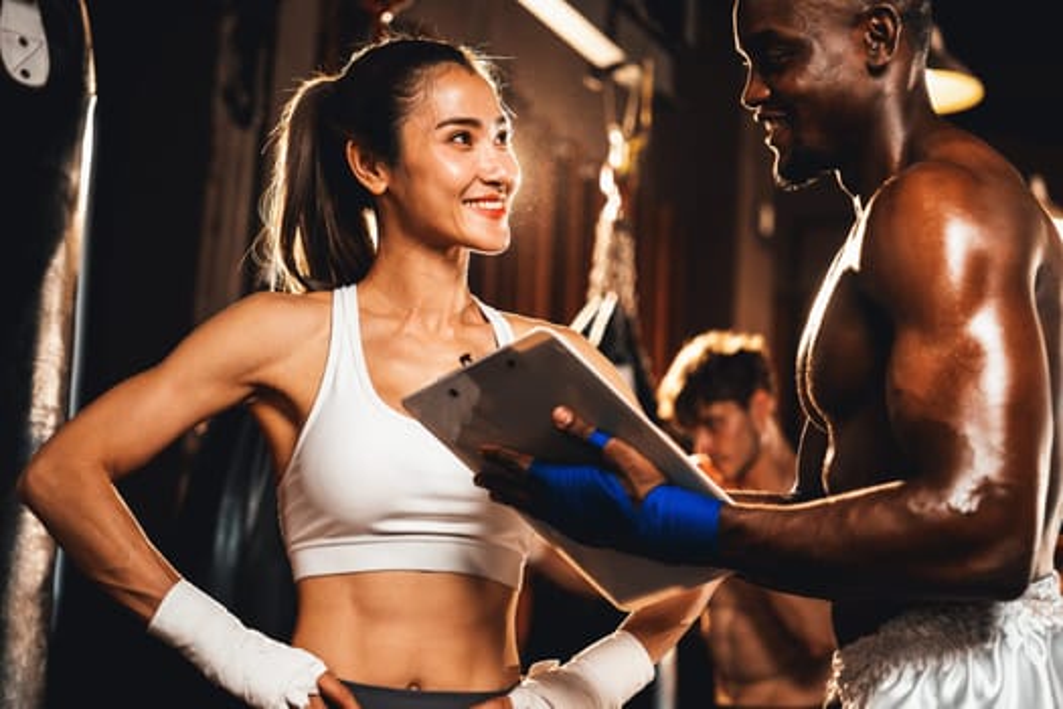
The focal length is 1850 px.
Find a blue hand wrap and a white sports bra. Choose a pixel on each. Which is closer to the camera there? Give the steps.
Blue hand wrap: pixel (622, 519), depth ≈ 168.7 cm
White sports bra: pixel (387, 481), depth ≈ 192.5 cm
Depths: 168.7 < 192.5
Closer: blue hand wrap
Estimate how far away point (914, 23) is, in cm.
187.5
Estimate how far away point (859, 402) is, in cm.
180.0
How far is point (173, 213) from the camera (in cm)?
286.7
